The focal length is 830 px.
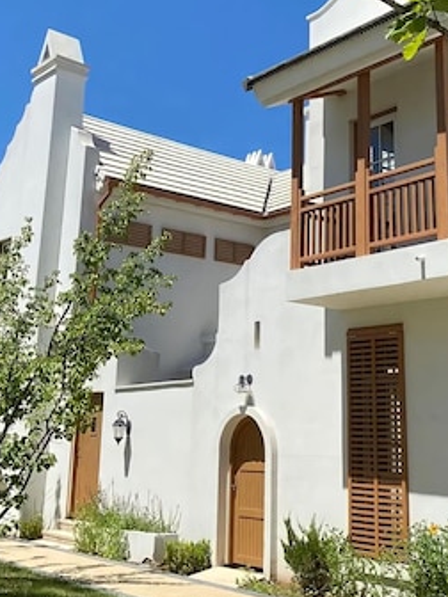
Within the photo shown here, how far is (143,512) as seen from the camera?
50.8 ft

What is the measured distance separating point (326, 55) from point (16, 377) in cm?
606

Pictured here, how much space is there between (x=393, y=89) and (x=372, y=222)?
101 inches

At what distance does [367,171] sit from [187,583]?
655 centimetres

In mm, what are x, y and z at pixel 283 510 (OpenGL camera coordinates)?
(882, -3096, -12617)

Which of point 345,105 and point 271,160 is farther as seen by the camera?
point 271,160

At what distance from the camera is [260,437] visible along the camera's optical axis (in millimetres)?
13392

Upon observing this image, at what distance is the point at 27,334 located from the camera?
974 cm

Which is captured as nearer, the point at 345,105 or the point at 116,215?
the point at 116,215

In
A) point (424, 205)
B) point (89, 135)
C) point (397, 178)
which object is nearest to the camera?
point (424, 205)

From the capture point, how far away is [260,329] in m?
13.5

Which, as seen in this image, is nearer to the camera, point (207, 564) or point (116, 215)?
point (116, 215)

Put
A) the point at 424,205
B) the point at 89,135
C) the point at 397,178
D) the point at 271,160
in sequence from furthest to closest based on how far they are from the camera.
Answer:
the point at 271,160
the point at 89,135
the point at 397,178
the point at 424,205

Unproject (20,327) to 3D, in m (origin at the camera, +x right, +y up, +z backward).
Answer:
(-2.34, -0.32, -9.66)

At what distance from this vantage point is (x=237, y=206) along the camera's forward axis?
66.6 feet

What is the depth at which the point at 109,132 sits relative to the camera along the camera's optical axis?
21018 mm

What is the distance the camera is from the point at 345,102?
42.4ft

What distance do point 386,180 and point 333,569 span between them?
5430 millimetres

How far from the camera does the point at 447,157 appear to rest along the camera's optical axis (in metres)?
9.74

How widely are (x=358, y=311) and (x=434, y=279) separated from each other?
2.23 metres

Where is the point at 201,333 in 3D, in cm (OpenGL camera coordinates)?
(-50, -76, -1882)

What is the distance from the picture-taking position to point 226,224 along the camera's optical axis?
66.2 ft

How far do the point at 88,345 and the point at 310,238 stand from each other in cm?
367
